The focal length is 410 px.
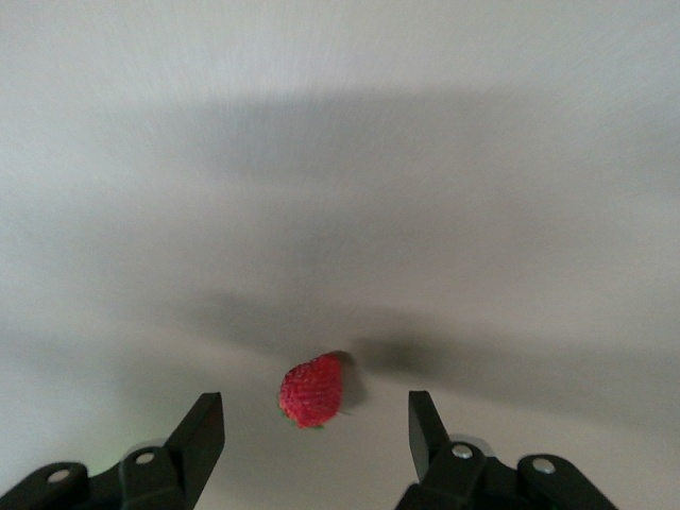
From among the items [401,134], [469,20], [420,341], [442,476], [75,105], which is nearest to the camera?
[442,476]

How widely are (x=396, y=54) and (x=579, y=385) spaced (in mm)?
152

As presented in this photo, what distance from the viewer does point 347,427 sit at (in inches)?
8.88

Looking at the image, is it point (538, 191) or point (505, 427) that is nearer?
point (538, 191)

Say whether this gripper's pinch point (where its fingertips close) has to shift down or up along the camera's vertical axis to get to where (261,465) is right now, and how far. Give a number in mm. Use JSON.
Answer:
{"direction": "down", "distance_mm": 75}

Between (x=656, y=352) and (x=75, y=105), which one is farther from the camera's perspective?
(x=75, y=105)

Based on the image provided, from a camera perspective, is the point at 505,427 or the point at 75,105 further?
the point at 75,105

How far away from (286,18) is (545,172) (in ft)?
0.38

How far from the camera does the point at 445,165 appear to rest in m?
0.16

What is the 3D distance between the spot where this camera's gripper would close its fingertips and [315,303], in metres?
0.05

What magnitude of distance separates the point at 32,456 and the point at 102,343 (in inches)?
7.74

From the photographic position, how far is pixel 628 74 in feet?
0.43

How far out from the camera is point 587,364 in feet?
0.55

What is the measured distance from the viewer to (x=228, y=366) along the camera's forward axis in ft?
0.79

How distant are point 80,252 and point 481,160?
0.24 metres

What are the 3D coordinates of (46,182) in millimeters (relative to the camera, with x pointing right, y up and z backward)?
(-177, 45, -244)

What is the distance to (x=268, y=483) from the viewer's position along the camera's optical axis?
26.7 centimetres

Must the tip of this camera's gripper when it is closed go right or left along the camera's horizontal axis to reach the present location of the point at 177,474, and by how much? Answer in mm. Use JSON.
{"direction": "left", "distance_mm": 35}

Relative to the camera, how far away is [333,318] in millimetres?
203

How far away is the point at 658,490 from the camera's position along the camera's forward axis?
173mm

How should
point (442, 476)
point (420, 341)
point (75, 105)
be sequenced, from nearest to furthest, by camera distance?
point (442, 476) < point (420, 341) < point (75, 105)

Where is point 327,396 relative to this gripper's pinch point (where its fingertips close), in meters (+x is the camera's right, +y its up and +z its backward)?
(0.004, -0.008, -0.033)

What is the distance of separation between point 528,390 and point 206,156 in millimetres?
182

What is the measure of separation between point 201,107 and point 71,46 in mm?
81

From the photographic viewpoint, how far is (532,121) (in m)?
0.14

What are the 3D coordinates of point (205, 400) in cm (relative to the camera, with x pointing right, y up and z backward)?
(-4.9, -5.1, -14.5)

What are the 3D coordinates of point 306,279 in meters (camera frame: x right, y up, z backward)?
(-0.017, -0.011, -0.200)
